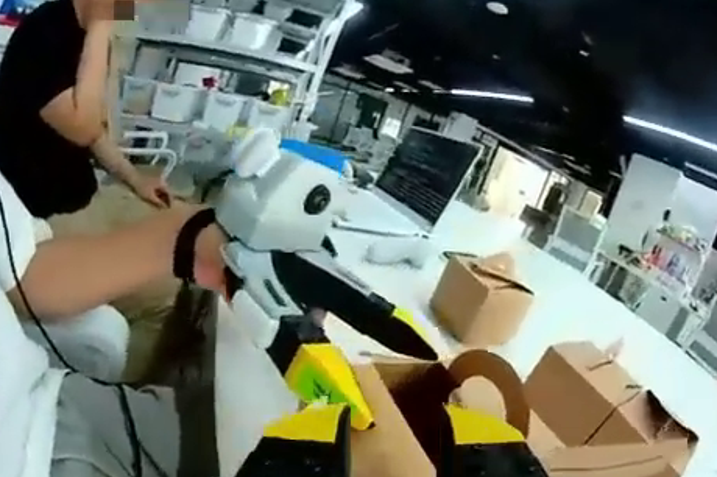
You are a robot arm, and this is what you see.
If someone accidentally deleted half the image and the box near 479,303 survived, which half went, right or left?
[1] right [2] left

[2]

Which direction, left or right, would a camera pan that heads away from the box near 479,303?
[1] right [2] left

[2]

